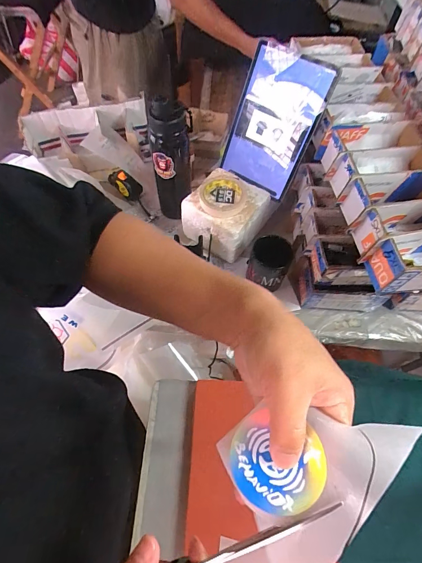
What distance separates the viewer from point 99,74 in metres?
1.226

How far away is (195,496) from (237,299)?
284 mm

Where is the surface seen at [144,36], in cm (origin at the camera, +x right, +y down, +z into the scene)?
(-24.5, -90.3, 116.8)

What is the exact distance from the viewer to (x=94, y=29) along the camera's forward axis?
1117mm

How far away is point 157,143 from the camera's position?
0.606m

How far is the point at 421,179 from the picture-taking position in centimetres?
55.6

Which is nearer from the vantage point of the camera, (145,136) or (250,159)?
(250,159)

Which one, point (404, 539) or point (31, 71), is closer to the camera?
point (404, 539)

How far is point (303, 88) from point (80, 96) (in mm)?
619

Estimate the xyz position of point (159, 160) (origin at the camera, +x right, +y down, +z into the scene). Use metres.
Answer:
(-0.103, -0.240, 0.628)

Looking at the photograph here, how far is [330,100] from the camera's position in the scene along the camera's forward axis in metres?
0.587

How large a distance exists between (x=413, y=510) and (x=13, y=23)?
298.2cm

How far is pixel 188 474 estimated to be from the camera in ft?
1.309

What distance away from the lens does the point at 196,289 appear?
0.268 m

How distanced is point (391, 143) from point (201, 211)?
0.396m

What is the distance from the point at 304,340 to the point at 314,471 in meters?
0.082

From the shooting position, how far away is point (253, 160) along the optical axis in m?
0.653

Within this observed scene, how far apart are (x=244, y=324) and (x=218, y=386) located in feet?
0.753

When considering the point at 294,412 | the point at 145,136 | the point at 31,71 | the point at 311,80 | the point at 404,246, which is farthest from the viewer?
the point at 31,71

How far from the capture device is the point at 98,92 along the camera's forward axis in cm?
129.6

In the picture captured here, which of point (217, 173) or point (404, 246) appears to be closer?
point (404, 246)

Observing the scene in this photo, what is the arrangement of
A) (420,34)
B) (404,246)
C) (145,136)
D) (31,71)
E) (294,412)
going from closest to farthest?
(294,412) < (404,246) < (420,34) < (145,136) < (31,71)

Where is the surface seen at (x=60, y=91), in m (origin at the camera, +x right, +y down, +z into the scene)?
(-1.078, -1.365, 2.266)
